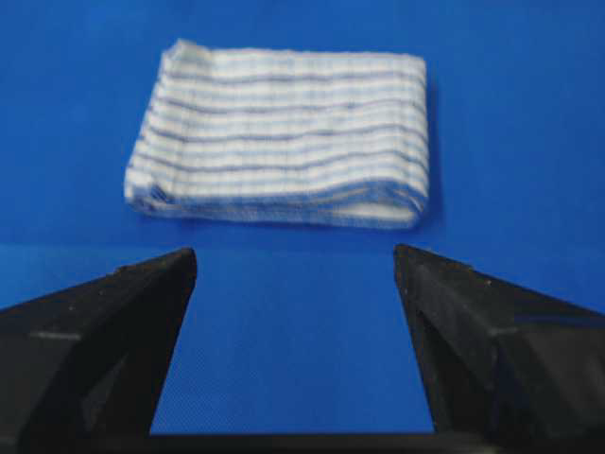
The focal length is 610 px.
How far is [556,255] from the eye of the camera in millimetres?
334

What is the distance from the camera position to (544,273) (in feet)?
1.074

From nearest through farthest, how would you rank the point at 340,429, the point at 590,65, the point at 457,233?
the point at 340,429 < the point at 457,233 < the point at 590,65

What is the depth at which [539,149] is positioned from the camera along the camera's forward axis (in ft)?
1.266

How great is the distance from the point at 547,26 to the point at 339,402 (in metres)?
0.347

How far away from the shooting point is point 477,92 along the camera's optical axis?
1.386 ft

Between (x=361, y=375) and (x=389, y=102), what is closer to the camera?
(x=361, y=375)

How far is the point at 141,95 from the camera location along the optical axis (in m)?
0.426

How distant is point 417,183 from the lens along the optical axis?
34.4cm

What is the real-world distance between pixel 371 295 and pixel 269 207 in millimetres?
80

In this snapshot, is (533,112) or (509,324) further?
(533,112)

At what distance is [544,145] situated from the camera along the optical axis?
1.276 ft

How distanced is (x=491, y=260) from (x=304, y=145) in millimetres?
131

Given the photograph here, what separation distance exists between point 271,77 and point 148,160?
0.350 feet

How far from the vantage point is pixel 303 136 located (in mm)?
386

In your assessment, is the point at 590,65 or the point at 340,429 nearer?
the point at 340,429

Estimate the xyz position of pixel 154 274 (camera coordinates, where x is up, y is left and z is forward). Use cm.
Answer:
(-0.8, 2.9, 12.6)

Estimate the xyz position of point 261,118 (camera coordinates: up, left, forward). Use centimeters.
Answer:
(7.6, 2.4, 39.7)

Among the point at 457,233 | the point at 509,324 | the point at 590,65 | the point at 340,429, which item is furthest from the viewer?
the point at 590,65

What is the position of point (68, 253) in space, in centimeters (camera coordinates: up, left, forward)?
(-0.9, 12.8, 34.3)

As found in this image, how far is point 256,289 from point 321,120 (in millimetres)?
129

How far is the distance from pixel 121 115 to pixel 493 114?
248 millimetres

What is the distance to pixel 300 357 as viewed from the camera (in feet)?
0.981
